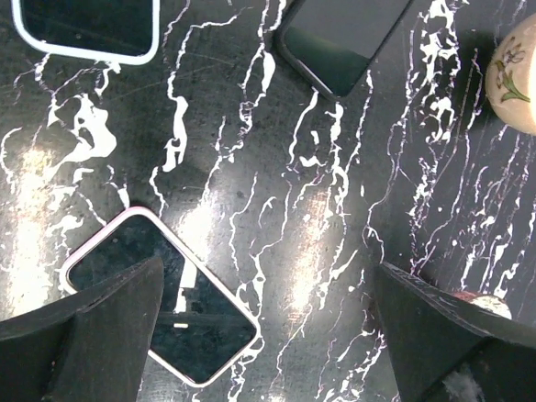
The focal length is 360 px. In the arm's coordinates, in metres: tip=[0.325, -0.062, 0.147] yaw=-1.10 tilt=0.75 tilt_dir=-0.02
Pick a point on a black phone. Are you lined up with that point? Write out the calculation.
Black phone: pixel (117, 31)
Spot straight below the gripper: (199, 212)
Offset right in the image ~ -0.050 m
Offset up in the image ~ 0.118 m
Image right, in the arm's axes = (cos(yaw), sin(yaw)) = (cos(-1.10), sin(-1.10)) = (0.454, -0.891)
Image up, in the arm's axes = (-sin(yaw), cos(yaw)) = (0.891, 0.454)
Move = offset right * image right + offset up * image up = -0.050 * (0.454, -0.891) + 0.118 * (0.891, 0.454) = (0.082, 0.098) m
Target = tip + move = (0.325, -0.062) + (0.082, 0.098) = (0.407, 0.036) m
Length of the move = sqrt(0.082**2 + 0.098**2) = 0.128 m
Lined up (within 0.02 m)? 0.128 >= 0.02, so no
